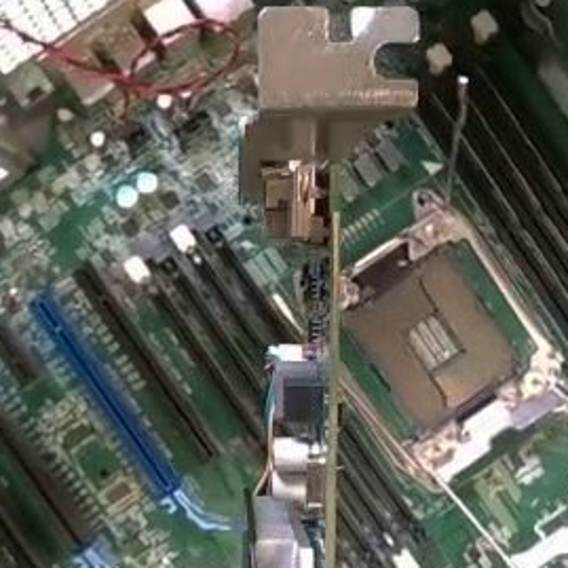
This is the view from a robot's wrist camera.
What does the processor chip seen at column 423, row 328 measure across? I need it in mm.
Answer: 49 mm wide.
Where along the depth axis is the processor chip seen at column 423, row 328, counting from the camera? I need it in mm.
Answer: It's about 322 mm away.
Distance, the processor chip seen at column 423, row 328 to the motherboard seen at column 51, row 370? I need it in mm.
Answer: Around 146 mm.
